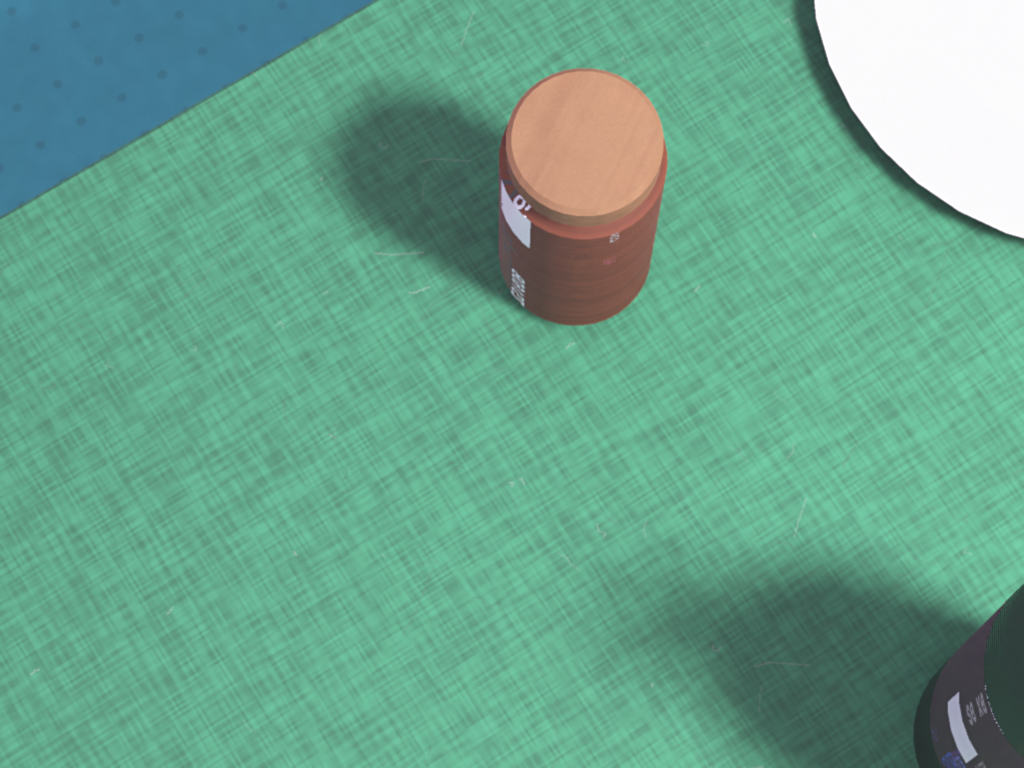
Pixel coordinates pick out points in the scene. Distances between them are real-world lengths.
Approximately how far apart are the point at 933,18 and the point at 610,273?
0.200 meters

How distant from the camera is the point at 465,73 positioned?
3.485 ft

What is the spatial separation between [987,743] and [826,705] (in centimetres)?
13.3

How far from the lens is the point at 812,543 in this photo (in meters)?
1.009

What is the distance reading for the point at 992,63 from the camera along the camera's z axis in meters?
1.060

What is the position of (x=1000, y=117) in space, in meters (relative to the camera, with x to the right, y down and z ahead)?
(0.199, -0.109, 1.054)

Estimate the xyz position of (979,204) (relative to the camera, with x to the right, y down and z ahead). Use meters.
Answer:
(0.186, -0.072, 1.030)

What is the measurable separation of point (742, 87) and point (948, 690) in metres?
0.280

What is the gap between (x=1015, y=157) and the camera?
3.424ft

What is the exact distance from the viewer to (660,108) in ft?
3.473

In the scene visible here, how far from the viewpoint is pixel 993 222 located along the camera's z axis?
102.7 centimetres

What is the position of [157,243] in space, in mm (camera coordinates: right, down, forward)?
(-143, -57, 1042)

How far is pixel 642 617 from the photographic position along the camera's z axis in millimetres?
1001

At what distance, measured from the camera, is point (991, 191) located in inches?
40.69

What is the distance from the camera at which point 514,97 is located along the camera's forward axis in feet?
3.476

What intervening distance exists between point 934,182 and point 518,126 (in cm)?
20.3

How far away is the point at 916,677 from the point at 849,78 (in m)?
0.242

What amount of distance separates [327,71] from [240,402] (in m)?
0.145
